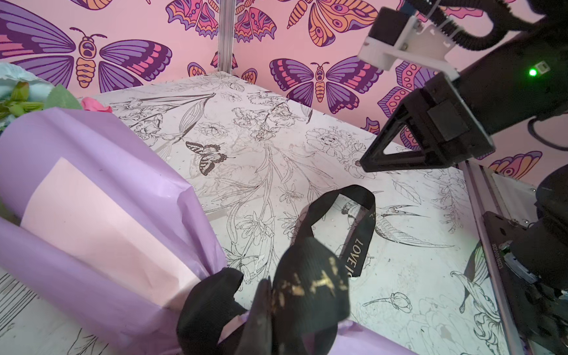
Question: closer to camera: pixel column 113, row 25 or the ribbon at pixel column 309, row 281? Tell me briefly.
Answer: The ribbon at pixel column 309, row 281, by the look of it.

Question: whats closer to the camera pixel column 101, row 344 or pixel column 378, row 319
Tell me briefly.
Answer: Pixel column 101, row 344 is in front.

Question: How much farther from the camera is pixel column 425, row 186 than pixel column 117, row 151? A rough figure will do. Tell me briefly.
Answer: 24cm behind.

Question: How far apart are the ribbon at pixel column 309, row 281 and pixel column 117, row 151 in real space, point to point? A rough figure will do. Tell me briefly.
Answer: It comes to 21cm.

